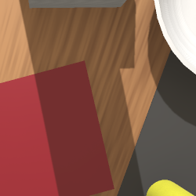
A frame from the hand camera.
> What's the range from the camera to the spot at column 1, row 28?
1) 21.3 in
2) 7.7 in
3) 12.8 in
2)
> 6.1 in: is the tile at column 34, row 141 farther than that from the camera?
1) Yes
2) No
1)
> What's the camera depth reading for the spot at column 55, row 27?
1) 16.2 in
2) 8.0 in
2)
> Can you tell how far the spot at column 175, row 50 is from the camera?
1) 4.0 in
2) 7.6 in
2)
